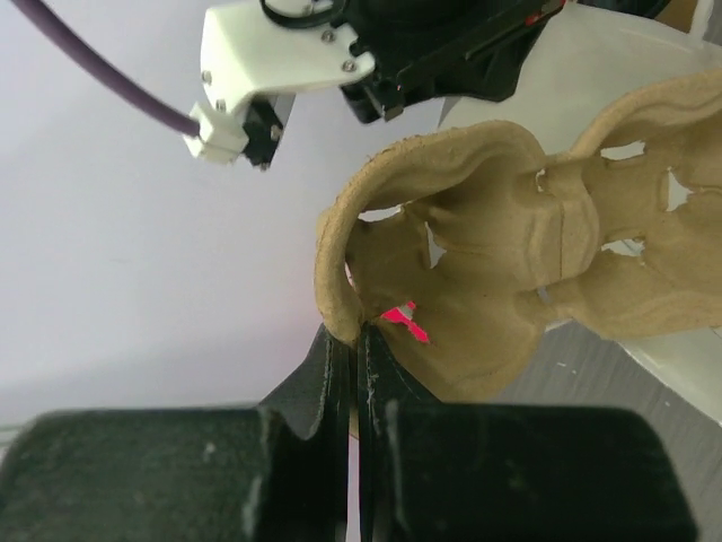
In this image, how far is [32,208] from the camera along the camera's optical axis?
539 mm

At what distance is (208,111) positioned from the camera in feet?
0.57

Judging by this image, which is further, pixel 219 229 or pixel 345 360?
pixel 219 229

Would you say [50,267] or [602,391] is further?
[50,267]

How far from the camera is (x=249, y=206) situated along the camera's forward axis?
26.13 inches

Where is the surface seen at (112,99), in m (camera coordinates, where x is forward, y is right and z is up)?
(0.537, -0.306, 0.212)

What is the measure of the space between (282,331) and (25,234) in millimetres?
391

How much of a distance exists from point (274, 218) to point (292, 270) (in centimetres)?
9.6

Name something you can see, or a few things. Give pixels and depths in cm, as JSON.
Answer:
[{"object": "carrier", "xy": [474, 260], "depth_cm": 16.4}]

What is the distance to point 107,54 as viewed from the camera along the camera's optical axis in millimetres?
522

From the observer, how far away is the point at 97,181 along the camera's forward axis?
560 mm

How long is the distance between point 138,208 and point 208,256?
117 mm

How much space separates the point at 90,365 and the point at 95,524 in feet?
2.37

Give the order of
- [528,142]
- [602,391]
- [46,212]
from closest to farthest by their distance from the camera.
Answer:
1. [528,142]
2. [602,391]
3. [46,212]

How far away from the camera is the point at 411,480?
33mm

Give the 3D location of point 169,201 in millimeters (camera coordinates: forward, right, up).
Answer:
(609, -266, 99)

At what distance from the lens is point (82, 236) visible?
574 millimetres

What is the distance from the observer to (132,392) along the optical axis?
0.68m
